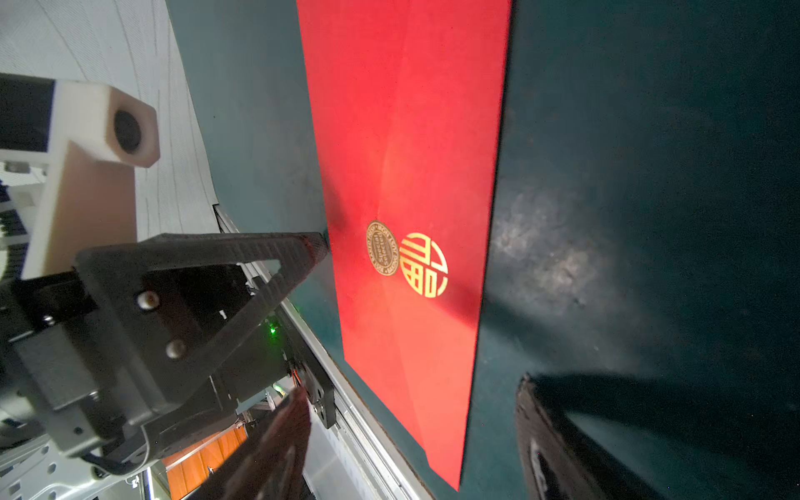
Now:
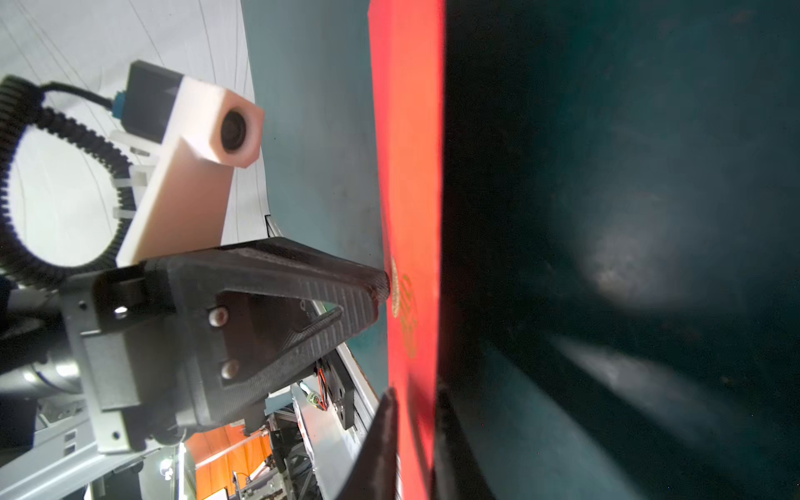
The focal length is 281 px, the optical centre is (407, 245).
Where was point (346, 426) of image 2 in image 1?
[328, 425]
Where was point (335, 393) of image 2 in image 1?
[313, 393]
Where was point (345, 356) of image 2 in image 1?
[321, 357]
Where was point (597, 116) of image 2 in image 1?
[648, 92]
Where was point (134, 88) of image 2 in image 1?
moved
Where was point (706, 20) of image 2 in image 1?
out of view
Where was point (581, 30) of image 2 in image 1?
out of view
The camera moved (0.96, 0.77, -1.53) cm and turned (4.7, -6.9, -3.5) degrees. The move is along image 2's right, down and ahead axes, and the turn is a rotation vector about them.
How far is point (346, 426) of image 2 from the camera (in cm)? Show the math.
Match in image 1: (328, 425)
Lens distortion: small, but non-square pixels can throw off triangulation
Depth by eye ≈ 28.1 cm
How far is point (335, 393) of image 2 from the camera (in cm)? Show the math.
Match in image 1: (313, 393)
Lens distortion: small, but non-square pixels can throw off triangulation
Depth by eye ≈ 28.2 cm
